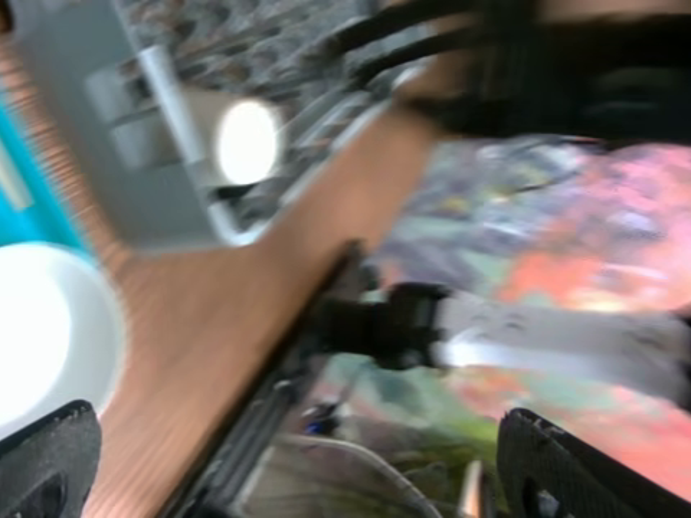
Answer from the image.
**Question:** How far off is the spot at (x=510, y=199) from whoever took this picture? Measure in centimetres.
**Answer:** Roughly 97.2 cm.

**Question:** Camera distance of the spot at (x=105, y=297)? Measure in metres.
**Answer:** It's roughly 0.278 m from the lens.

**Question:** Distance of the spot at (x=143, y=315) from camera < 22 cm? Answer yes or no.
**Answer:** No

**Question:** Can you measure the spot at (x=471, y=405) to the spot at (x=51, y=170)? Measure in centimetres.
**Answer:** It comes to 125.2 cm.

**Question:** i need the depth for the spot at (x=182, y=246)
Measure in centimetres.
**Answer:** Approximately 32.4 cm.

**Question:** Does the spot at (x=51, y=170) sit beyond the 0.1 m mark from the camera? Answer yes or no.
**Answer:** Yes

